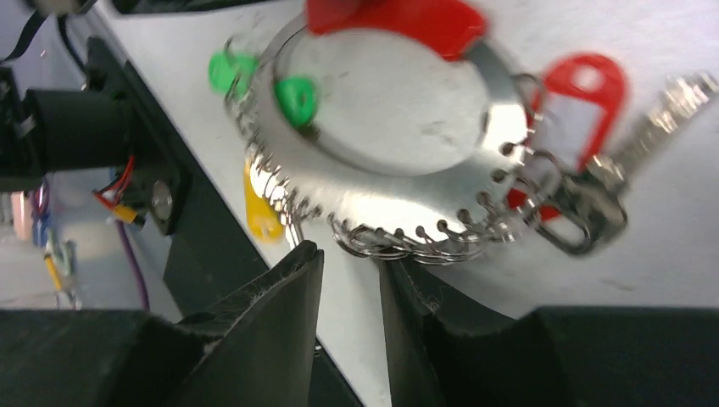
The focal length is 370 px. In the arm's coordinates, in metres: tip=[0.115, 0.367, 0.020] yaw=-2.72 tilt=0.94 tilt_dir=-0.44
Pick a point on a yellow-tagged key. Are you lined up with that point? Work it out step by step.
Yellow-tagged key: pixel (265, 226)
Spot straight below the gripper: (361, 243)
Error right in the image ≈ -0.071 m
Error up in the image ≈ -0.007 m, ignoring height (the point only appears above the landing spot because of the viewpoint)
Image right, in the arm's axes = (cos(yaw), sin(yaw)) = (cos(-2.72), sin(-2.72)) = (-0.912, -0.409)
Image up, in the arm's axes = (-sin(yaw), cos(yaw)) = (0.409, -0.912)
Move = error right × image right + error up × image up = -0.071 × (-0.912, -0.409) + (-0.007) × (0.409, -0.912) = (0.062, 0.035) m
Target = tip + move = (0.115, 0.367) + (0.062, 0.035) = (0.177, 0.402) m
Distance to move = √(0.062² + 0.035²) = 0.071 m
Lined up (within 0.02 m)? 0.071 ≥ 0.02, so no
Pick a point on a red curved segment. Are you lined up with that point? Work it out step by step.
Red curved segment: pixel (443, 23)
Spot straight below the gripper: (361, 243)
Error right in the image ≈ 0.032 m
Error up in the image ≈ 0.081 m
Image right, in the arm's axes = (cos(yaw), sin(yaw)) = (cos(-2.72), sin(-2.72)) = (-0.912, -0.409)
Image up, in the arm's axes = (-sin(yaw), cos(yaw)) = (0.409, -0.912)
Move = error right × image right + error up × image up = 0.032 × (-0.912, -0.409) + 0.081 × (0.409, -0.912) = (0.004, -0.087) m
Target = tip + move = (0.115, 0.367) + (0.004, -0.087) = (0.119, 0.280) m
Distance to move = √(0.004² + (-0.087)²) = 0.087 m
Lined up (within 0.02 m)? 0.087 ≥ 0.02, so no
